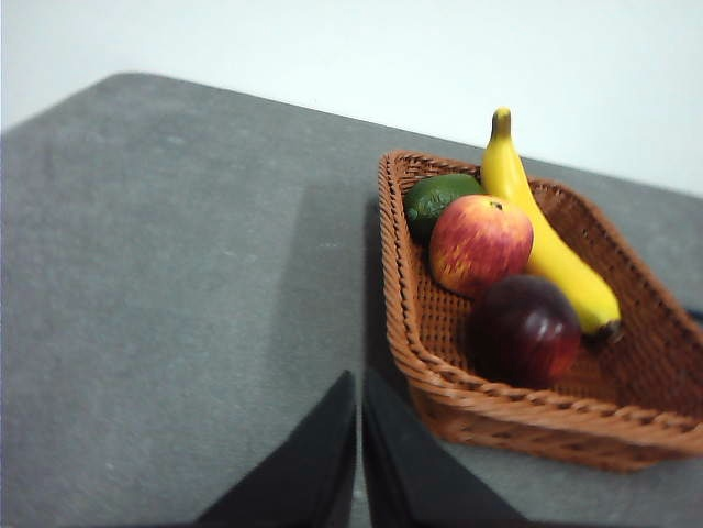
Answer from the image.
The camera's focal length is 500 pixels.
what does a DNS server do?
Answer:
It translates domain names into IP addresses so computers can find each other on a network.
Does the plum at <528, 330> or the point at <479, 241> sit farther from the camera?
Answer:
the point at <479, 241>
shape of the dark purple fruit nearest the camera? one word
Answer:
Round
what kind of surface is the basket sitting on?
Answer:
a plain dark grey surface
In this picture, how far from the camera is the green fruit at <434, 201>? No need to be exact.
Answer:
0.39 metres
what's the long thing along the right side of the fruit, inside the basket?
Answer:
It's a yellow banana.
